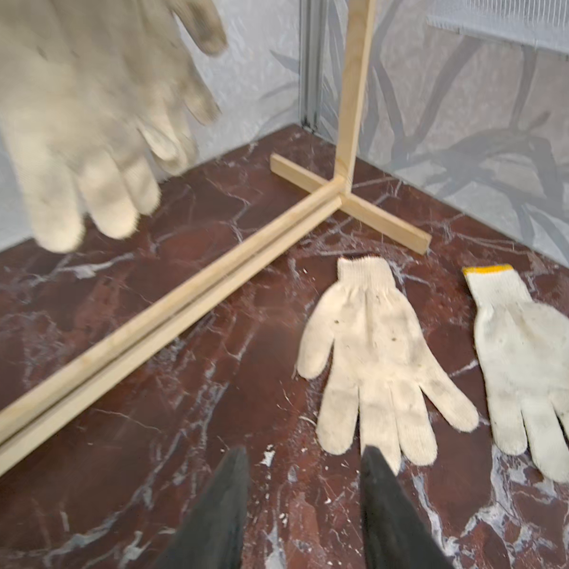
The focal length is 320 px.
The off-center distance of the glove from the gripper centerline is 7.2cm to the right.
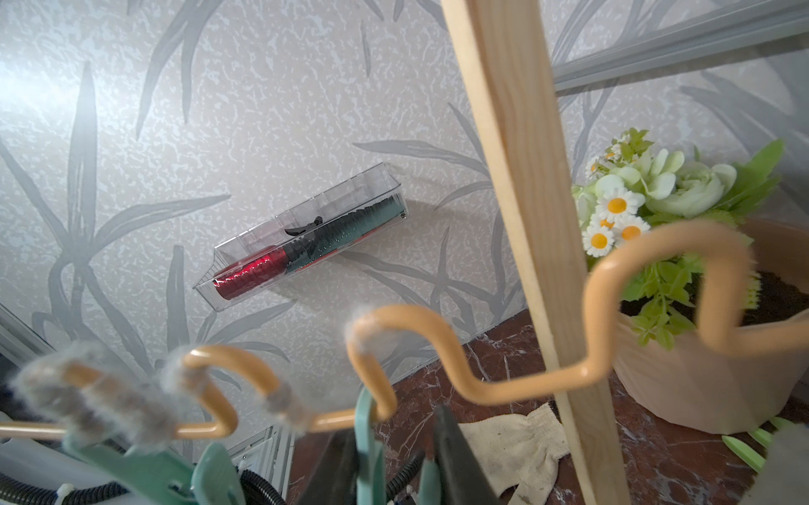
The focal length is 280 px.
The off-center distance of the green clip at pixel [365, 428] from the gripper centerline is 0.9cm to the left.
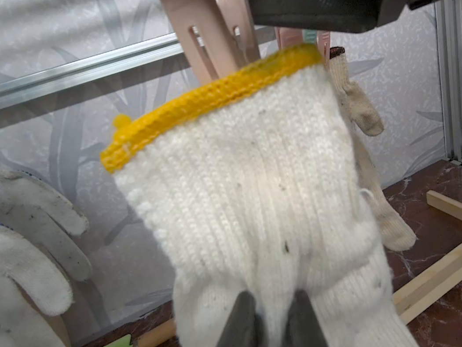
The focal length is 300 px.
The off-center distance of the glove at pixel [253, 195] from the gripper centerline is 0.6cm to the left.
